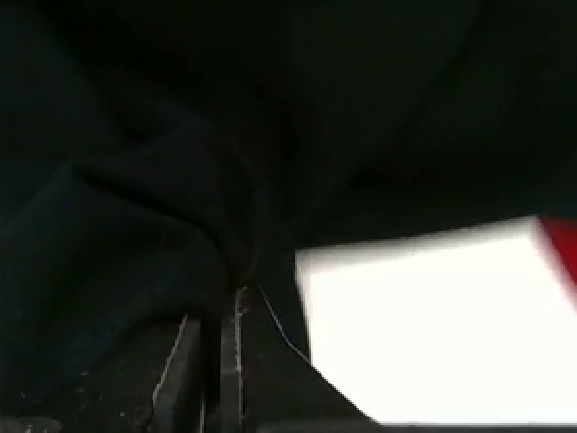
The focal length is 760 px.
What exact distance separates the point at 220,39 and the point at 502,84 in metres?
0.089

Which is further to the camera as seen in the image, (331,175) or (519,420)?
(519,420)

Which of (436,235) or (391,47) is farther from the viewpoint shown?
(436,235)

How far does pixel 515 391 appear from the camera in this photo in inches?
11.78

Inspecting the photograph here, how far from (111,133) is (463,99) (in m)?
0.109

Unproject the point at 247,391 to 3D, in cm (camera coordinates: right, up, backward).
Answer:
(-0.5, -2.0, -8.7)

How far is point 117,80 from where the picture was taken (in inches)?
9.39

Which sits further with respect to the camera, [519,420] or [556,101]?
[519,420]

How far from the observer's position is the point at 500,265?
0.278 meters

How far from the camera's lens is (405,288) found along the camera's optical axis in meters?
0.284

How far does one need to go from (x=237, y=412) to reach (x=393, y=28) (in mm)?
173

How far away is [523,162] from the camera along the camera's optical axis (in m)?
0.242

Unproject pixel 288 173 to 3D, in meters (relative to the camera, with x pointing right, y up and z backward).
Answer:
(0.000, 0.014, -0.248)

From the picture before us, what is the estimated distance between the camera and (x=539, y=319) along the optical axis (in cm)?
28.6

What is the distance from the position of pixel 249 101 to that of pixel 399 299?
9.6 centimetres

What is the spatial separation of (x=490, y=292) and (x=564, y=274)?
2.6 centimetres

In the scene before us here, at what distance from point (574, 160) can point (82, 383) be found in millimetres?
189

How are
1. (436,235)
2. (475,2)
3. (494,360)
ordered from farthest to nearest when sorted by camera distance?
(494,360)
(436,235)
(475,2)

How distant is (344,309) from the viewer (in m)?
0.289

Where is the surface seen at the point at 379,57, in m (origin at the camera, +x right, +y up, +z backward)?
(0.028, 0.049, -0.235)

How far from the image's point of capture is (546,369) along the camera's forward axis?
0.295 metres

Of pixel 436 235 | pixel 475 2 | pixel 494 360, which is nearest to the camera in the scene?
pixel 475 2

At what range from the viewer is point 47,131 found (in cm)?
22.9
